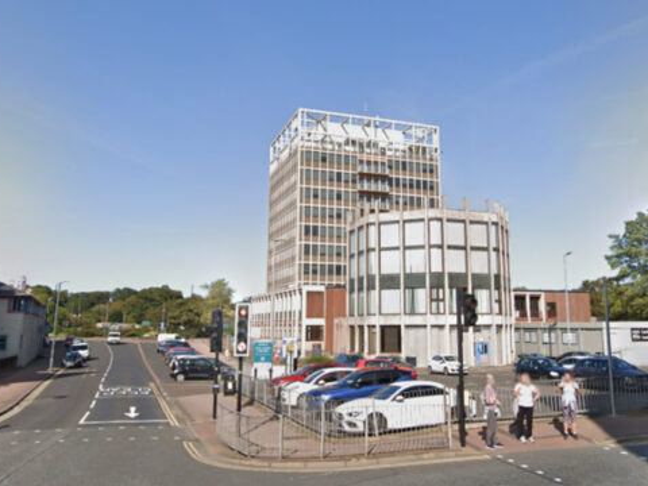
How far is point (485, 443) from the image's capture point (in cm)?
1418

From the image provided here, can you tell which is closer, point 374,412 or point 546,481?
point 546,481

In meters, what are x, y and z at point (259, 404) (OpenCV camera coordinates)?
(-3.03, 7.66, 23.41)

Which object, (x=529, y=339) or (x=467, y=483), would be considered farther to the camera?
(x=529, y=339)

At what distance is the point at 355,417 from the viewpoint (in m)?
14.9

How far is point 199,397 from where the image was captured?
27.0 metres

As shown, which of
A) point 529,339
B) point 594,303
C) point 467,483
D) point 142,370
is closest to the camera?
point 467,483

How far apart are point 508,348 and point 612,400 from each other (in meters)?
33.6

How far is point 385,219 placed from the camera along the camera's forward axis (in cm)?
5142

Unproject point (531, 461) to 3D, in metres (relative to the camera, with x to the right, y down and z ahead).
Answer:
(5.21, 5.48, 12.37)

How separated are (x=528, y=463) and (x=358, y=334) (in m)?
41.3

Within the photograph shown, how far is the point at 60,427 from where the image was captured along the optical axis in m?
18.6

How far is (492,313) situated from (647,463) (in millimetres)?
37601

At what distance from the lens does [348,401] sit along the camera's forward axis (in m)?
16.3

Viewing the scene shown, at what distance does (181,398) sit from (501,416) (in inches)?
669

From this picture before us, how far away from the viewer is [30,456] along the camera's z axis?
13555mm

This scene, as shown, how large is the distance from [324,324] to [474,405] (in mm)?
47719

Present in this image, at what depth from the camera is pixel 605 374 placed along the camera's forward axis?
89.6ft

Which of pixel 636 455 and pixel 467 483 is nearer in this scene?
pixel 467 483

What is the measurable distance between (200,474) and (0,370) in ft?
123

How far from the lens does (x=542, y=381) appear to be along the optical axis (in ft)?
106

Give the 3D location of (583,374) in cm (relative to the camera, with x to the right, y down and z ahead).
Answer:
(1525, 773, 2889)

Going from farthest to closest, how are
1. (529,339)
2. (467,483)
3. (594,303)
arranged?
1. (594,303)
2. (529,339)
3. (467,483)
